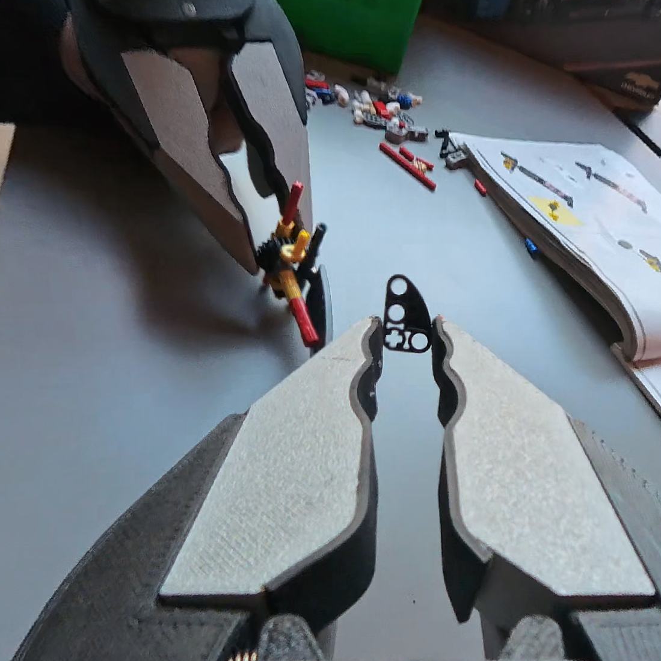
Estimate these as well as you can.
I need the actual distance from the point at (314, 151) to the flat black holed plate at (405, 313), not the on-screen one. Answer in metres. 0.270 m
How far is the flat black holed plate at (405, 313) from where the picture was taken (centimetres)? 14.8 cm
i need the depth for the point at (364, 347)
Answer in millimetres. 118 mm
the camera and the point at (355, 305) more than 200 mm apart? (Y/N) Y
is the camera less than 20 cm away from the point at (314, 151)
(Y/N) N
